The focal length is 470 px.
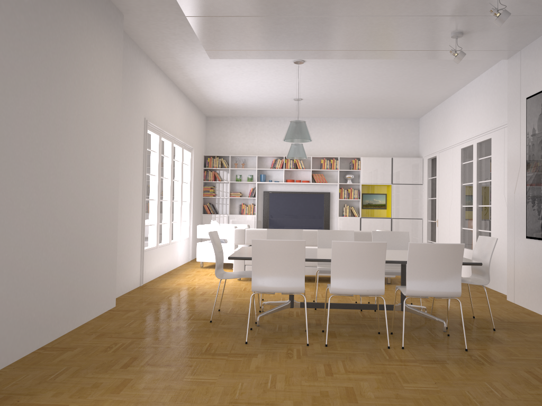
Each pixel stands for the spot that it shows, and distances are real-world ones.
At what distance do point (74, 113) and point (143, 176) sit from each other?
265 centimetres

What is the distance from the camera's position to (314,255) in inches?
191

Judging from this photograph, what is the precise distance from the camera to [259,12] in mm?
5094

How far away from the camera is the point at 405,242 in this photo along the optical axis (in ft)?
19.7

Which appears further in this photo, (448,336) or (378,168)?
(378,168)

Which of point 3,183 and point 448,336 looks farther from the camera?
point 448,336

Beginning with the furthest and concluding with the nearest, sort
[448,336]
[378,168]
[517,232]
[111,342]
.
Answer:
[378,168], [517,232], [448,336], [111,342]

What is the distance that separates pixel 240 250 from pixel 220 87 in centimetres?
472

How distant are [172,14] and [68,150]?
228 centimetres

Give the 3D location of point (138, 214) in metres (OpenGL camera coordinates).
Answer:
(-1.94, -0.31, -6.87)

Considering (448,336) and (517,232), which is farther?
(517,232)

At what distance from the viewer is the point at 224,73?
26.4 feet

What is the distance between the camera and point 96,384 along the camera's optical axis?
3.14 meters

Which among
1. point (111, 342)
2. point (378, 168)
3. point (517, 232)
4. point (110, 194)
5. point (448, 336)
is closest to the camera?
point (111, 342)

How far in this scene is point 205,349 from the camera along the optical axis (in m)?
3.96

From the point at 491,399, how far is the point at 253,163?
9.26m

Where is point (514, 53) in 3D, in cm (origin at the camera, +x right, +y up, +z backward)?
(325, 187, -627)

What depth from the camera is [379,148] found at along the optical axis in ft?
38.6

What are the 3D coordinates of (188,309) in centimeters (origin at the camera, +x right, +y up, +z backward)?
(-97, -136, -547)

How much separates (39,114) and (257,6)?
2.46 meters

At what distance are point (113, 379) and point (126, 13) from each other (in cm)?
424

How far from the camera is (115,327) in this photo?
4.60 meters

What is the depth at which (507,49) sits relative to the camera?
6.13 metres
